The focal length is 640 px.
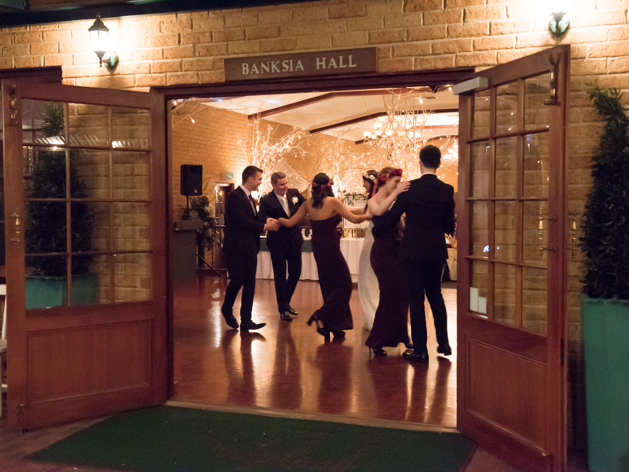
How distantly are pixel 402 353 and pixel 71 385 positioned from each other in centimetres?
292

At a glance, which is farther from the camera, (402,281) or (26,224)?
(402,281)

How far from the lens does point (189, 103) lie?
11.8 meters

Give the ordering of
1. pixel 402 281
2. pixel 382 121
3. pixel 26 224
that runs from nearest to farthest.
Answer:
pixel 26 224
pixel 402 281
pixel 382 121

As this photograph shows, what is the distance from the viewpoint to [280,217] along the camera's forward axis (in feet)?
24.3

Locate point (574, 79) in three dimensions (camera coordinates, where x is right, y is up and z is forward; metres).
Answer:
(1.45, 0.88, 3.60)

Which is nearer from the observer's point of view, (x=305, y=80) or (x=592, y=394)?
(x=592, y=394)

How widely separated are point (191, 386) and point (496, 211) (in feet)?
8.53

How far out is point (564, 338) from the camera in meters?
3.09

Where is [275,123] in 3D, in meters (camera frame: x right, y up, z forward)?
(-1.01, 2.89, 16.39)

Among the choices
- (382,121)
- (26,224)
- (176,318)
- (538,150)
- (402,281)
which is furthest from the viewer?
(382,121)

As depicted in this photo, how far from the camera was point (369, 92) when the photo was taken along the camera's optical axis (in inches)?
522

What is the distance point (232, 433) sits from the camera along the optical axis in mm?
3824

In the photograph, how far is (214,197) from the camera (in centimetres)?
1412

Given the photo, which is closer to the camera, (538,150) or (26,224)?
(538,150)

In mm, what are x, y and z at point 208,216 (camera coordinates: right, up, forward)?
(-2144, 397, 12924)

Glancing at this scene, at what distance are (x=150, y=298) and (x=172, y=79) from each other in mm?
1517

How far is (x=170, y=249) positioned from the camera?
452cm

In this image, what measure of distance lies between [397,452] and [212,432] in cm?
111

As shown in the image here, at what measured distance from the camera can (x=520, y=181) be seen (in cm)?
339

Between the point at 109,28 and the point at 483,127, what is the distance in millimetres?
2689

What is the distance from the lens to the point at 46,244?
13.2ft

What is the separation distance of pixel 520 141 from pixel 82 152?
8.91 feet
